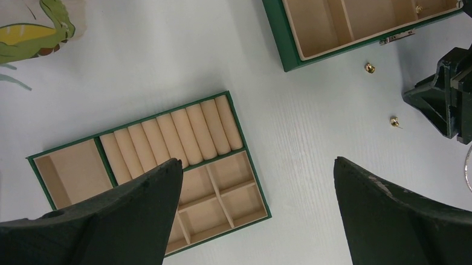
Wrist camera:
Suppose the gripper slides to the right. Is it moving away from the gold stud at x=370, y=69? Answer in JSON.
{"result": false}
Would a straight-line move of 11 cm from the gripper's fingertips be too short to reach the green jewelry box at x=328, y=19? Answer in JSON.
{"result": true}
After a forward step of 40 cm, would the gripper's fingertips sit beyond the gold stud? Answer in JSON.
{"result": true}
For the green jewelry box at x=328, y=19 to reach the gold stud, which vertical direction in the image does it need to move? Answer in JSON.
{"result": "down"}
